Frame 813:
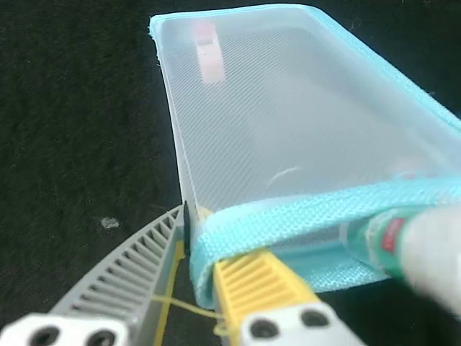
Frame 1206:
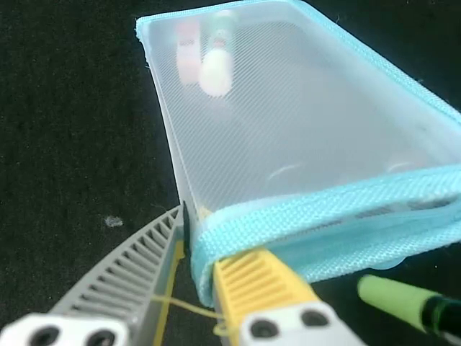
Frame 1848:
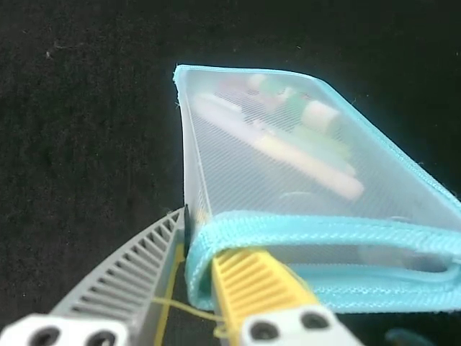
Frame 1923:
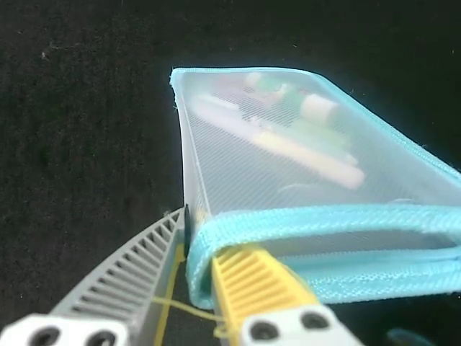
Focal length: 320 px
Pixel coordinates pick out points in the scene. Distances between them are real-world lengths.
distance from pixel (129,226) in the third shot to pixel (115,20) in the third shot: 10.0 inches
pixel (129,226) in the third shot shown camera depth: 12.0 inches
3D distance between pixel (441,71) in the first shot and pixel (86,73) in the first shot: 12.6 inches
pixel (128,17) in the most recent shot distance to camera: 15.5 inches
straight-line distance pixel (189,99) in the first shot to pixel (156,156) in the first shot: 2.2 inches
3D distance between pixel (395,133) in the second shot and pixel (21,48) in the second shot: 14.1 inches
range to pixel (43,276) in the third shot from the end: 10.4 inches
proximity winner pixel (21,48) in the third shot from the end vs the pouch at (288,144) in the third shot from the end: The pouch at (288,144) in the third shot from the end
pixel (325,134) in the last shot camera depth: 9.5 inches
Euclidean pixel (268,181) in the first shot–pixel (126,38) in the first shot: 8.3 inches
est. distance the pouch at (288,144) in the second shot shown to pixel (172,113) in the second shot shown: 3.7 inches
